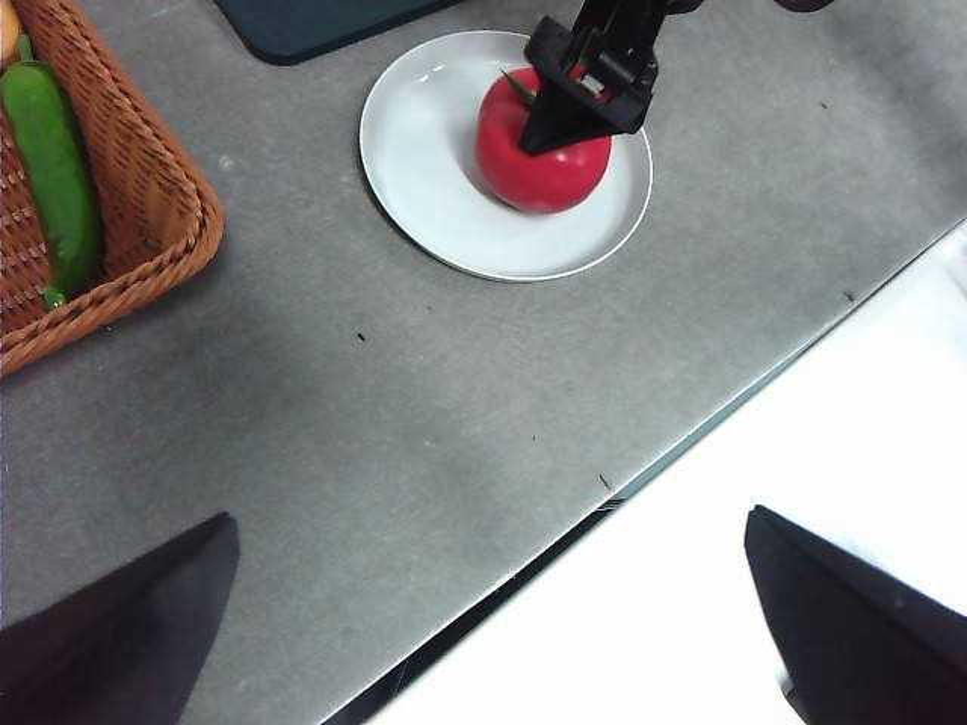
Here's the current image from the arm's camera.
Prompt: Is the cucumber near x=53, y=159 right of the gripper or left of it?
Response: left

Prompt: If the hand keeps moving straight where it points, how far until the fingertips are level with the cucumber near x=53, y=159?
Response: 260 mm

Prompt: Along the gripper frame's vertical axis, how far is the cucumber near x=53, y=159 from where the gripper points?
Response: 46 mm up

